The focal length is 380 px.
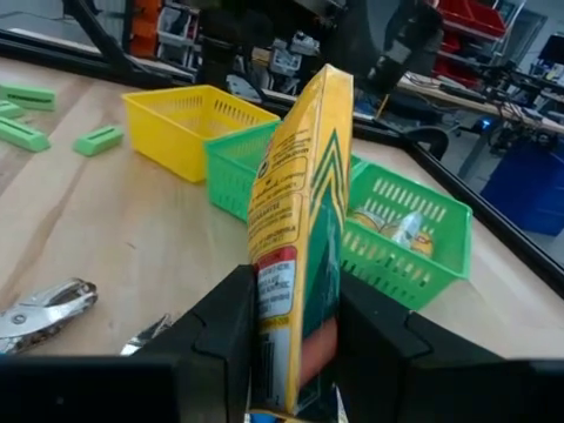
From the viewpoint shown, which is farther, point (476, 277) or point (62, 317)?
point (476, 277)

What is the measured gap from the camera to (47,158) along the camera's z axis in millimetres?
339

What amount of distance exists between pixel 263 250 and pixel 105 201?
26.2 centimetres

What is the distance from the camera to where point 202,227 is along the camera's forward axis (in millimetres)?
323

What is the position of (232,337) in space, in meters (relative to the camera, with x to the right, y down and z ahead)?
(-0.009, 0.022, 0.065)

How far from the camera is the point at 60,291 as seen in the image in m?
0.21

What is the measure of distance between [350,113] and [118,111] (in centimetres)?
44.8

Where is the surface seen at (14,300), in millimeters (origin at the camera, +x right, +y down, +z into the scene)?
(-154, 51, 205)

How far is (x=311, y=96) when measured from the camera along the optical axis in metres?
0.11

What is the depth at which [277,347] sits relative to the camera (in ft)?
0.26

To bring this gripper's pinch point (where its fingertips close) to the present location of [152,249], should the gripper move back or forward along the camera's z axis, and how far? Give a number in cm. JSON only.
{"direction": "forward", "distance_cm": 17.0}

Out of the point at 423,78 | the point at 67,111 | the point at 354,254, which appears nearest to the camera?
the point at 354,254

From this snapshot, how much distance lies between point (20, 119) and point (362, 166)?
1.205ft

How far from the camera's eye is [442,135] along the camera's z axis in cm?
74.0

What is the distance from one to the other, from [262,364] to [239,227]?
0.859 feet

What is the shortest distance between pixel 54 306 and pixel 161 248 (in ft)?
0.31

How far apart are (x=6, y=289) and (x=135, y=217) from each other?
0.367ft

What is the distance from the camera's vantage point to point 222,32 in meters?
0.56

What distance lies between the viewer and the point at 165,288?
251 millimetres

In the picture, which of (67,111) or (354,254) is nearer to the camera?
(354,254)

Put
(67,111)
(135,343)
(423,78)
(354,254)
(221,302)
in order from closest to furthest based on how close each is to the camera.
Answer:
1. (221,302)
2. (135,343)
3. (354,254)
4. (67,111)
5. (423,78)

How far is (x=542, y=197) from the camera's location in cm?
287.1

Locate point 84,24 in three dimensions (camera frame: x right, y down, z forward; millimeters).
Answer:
(-290, -274, 532)

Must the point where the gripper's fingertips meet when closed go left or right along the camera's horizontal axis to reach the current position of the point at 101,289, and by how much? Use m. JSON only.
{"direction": "left", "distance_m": 0.116}

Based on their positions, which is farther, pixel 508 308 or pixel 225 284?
pixel 508 308

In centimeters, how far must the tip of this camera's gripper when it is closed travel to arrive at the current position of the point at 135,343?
12.8

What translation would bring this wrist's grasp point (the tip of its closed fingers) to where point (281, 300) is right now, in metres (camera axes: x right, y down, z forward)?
(-0.001, 0.000, -0.028)
